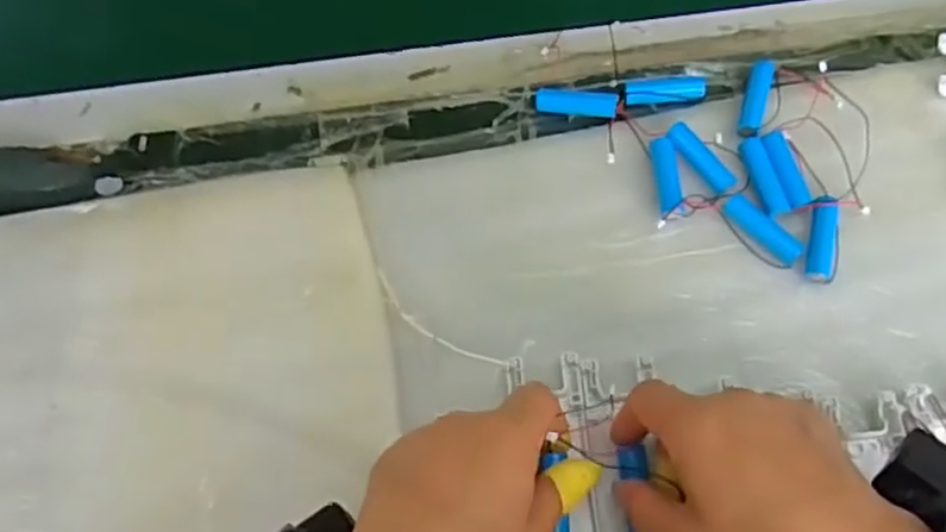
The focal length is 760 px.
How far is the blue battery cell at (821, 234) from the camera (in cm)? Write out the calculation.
Edges: (826, 196), (819, 281)
Real size: about 4.8 cm
Size in pixels = sqrt((826 - 819)^2 + (281 - 196)^2) = 85 px
Distance = focal length * real size / size in pixels = 760 * 4.8 / 85 = 42.9 cm
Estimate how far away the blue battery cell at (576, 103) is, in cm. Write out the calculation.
Edges: (534, 100), (618, 105)
Real size: about 5.3 cm
Size in pixels = sqrt((618 - 534)^2 + (105 - 100)^2) = 84 px
Distance = focal length * real size / size in pixels = 760 * 5.3 / 84 = 48.0 cm
